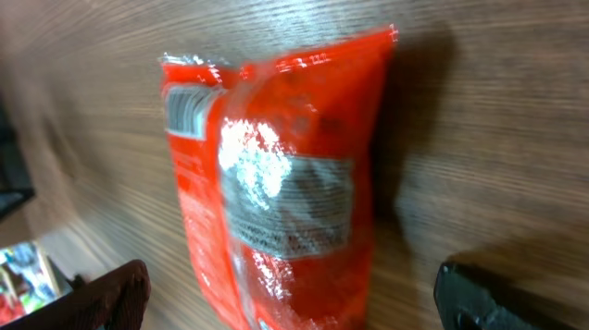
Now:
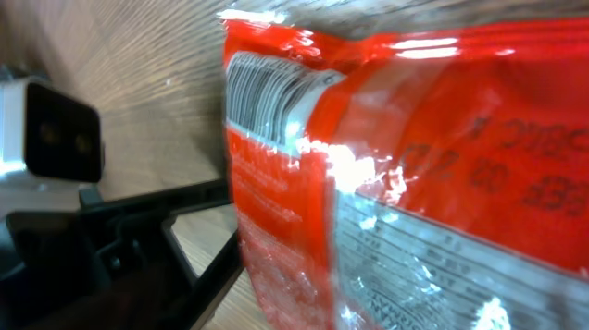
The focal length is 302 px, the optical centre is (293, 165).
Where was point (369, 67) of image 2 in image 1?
moved
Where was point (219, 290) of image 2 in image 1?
moved
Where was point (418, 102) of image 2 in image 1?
moved
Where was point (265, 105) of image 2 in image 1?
moved
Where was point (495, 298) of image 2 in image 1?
moved
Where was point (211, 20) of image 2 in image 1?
out of view
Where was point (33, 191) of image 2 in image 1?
out of view
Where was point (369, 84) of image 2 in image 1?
moved
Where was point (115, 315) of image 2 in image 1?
on the gripper
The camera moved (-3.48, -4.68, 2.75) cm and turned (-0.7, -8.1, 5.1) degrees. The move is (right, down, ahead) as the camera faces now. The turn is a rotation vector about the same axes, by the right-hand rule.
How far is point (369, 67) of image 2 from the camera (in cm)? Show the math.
In image 1: it moved, so can't triangulate
Depth by eye ~ 7.6 cm
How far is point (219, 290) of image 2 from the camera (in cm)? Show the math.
In image 1: it moved, so can't triangulate
Depth by eye ~ 11.1 cm
